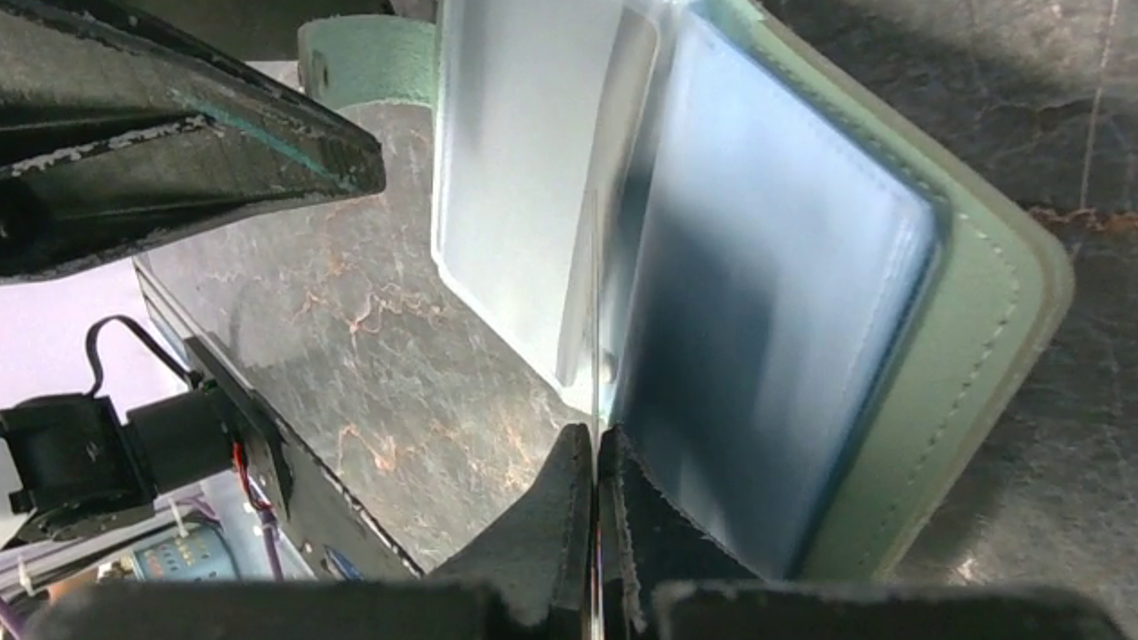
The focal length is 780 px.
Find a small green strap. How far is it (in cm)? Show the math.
Location: (363, 51)
Endpoints: (367, 17), (367, 103)
Size in pixels = 103 - 17 = 86 px
Physical size ≈ 2.0 cm
Depth = focal length * physical size / size in pixels = 780 * 2.0 / 86 = 18.1 cm
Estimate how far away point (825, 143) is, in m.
0.09
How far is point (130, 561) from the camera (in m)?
0.82
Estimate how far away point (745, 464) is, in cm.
11.7
